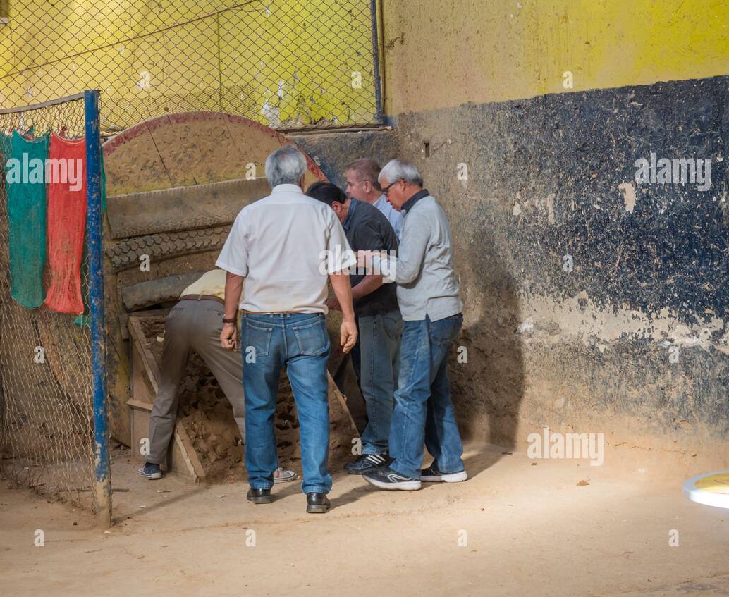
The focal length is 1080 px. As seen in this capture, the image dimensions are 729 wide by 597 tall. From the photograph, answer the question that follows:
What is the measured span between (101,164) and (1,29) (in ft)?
33.0

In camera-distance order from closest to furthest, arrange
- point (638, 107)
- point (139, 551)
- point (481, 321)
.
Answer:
point (139, 551), point (638, 107), point (481, 321)

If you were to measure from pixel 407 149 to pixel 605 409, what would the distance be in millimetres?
2659

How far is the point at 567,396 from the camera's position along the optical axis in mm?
6442

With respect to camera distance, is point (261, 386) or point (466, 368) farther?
point (466, 368)

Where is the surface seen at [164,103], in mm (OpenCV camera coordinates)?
(-2175, -2125, 11733)

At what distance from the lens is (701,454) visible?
5.60m

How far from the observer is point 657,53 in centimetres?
570

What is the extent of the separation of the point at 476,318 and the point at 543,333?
659 mm

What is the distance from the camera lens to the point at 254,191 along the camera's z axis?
7521mm

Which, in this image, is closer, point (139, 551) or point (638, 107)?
point (139, 551)

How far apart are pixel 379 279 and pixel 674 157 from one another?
1750 millimetres

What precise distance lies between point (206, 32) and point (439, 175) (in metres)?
4.71

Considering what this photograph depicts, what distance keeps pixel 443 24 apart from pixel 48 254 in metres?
3.11

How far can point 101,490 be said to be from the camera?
535 centimetres

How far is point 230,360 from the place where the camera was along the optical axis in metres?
6.18

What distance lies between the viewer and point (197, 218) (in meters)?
7.29

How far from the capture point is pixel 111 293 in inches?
274

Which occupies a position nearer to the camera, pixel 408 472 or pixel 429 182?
pixel 408 472

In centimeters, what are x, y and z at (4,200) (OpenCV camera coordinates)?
(-227, -62, 680)

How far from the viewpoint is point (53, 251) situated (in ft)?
19.9

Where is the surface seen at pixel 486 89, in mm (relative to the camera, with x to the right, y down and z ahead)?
(788, -1344, 6957)

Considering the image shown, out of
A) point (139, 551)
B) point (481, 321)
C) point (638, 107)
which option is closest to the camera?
point (139, 551)
